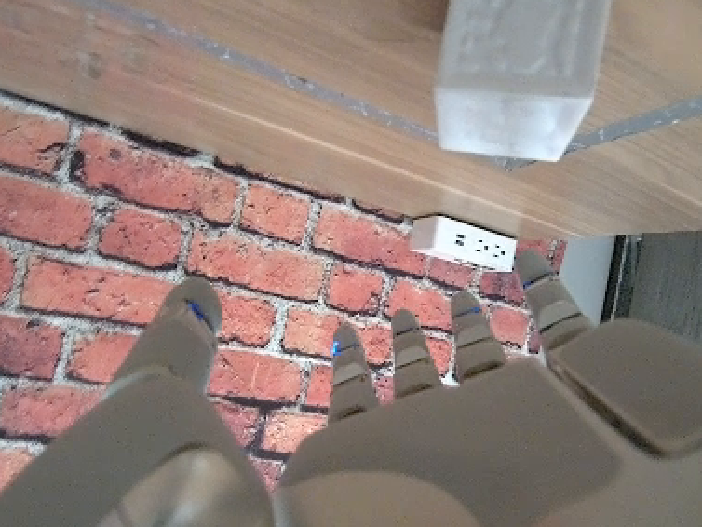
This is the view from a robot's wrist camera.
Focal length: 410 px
closer to camera (pixel (131, 243) vs pixel (135, 58))	Pixel (135, 58).
pixel (135, 58)–pixel (667, 170) distance	39.2 cm.
camera proximity pixel (667, 170) vs pixel (231, 250)	Pixel (667, 170).
distance camera to pixel (261, 222)	56.0 cm.
farther object (pixel (77, 406) | pixel (47, 27))	Pixel (77, 406).
